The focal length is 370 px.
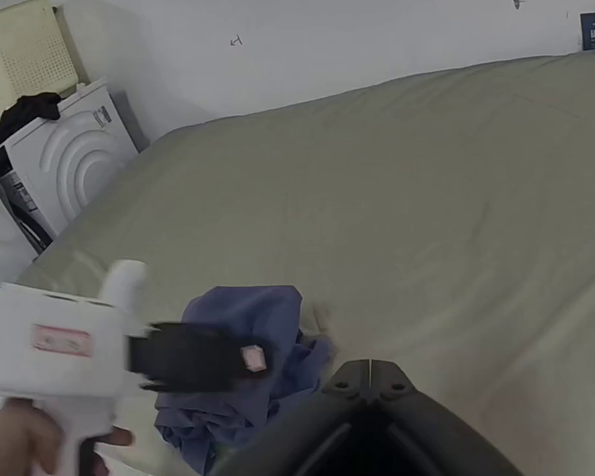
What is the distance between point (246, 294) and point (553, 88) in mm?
808

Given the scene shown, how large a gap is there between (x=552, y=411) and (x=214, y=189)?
0.771 meters

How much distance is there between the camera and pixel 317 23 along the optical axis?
3.634 feet

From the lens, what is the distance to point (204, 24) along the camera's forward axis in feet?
3.998

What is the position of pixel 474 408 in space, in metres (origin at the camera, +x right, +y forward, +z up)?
(0.151, 0.287, -0.159)

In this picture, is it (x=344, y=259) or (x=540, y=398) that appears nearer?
(x=540, y=398)

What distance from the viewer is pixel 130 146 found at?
149.9 cm

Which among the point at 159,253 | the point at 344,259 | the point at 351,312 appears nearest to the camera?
the point at 351,312

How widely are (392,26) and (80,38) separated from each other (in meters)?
1.396

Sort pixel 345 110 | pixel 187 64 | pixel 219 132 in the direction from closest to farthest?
pixel 345 110, pixel 219 132, pixel 187 64

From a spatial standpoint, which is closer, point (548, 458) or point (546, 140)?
point (548, 458)

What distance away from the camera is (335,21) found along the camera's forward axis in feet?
3.557

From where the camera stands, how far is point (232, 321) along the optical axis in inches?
13.89

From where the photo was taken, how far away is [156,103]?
1.507 m

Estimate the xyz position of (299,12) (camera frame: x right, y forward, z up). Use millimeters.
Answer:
(-22, 1099, 753)

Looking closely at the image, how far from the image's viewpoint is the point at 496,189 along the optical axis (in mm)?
489

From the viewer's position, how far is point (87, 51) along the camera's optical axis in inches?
56.34

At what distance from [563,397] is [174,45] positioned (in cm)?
156.4

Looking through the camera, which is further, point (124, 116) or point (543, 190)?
point (124, 116)

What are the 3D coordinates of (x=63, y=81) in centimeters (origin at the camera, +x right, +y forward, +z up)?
(-106.1, 135.2, 63.3)

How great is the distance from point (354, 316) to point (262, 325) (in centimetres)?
12.3

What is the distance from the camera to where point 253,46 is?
1.226 meters

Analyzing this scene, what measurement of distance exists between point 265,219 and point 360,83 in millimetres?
780
